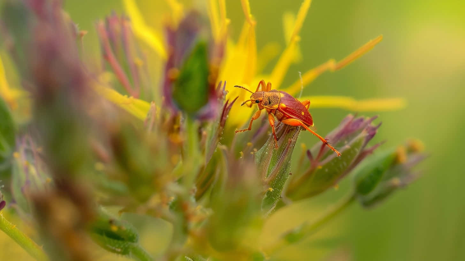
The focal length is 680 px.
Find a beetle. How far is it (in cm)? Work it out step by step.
Pixel: (282, 110)
Edges: (235, 85), (340, 153)
Size in pixels = sqrt((340 - 235)^2 + (153 - 85)^2) = 125 px
Physical size ≈ 1.2 cm
Depth = focal length * physical size / size in pixels = 680 * 1.2 / 125 = 6.5 cm
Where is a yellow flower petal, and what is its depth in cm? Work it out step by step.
Pixel: (356, 103)
Edges: (300, 98), (406, 105)
Size in pixels = sqrt((406 - 300)^2 + (105 - 98)^2) = 106 px
Physical size ≈ 1.2 cm
Depth = focal length * physical size / size in pixels = 680 * 1.2 / 106 = 7.7 cm
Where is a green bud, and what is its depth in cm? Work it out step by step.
Pixel: (329, 161)
Edges: (291, 199), (374, 118)
Size in pixels = sqrt((374 - 291)^2 + (199 - 118)^2) = 116 px
Physical size ≈ 1.1 cm
Depth = focal length * physical size / size in pixels = 680 * 1.1 / 116 = 6.4 cm
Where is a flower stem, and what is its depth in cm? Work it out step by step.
Pixel: (312, 225)
Edges: (266, 252), (354, 196)
Size in pixels = sqrt((354 - 266)^2 + (252 - 196)^2) = 104 px
Physical size ≈ 1.0 cm
Depth = focal length * physical size / size in pixels = 680 * 1.0 / 104 = 6.5 cm
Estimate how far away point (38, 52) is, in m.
0.04
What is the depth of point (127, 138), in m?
0.05
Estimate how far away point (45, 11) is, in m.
0.04
